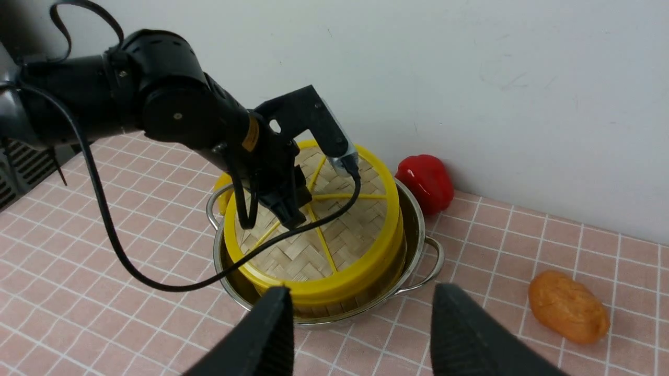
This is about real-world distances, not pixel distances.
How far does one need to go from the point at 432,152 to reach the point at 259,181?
346 mm

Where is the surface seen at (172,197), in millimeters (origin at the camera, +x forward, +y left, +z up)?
(808, 292, -2)

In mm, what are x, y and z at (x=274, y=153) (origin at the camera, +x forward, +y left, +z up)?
(463, 68, 42)

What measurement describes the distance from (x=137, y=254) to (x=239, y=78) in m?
0.339

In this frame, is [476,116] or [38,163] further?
[38,163]

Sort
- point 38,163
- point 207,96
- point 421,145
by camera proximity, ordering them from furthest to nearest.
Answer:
point 38,163 > point 421,145 > point 207,96

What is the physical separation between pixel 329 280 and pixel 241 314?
0.160 m

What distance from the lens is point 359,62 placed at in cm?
68.2

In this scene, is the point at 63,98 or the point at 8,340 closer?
the point at 63,98

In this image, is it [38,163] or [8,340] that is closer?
[8,340]

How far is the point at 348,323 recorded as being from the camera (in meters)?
0.602

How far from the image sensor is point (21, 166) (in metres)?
1.013

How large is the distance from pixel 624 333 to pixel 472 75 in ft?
1.181

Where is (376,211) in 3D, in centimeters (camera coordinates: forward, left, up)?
(60.3, -4.1, -1.9)

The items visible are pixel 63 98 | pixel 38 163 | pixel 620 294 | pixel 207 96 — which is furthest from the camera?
pixel 38 163

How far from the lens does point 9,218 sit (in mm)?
816

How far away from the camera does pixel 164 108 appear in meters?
0.339

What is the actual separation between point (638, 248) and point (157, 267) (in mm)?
676

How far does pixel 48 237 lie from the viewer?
2.532 ft

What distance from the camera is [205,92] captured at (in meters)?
0.352

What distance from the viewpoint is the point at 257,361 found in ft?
0.271

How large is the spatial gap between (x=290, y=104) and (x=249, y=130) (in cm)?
8.6

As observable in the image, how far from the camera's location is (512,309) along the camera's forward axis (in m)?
0.595
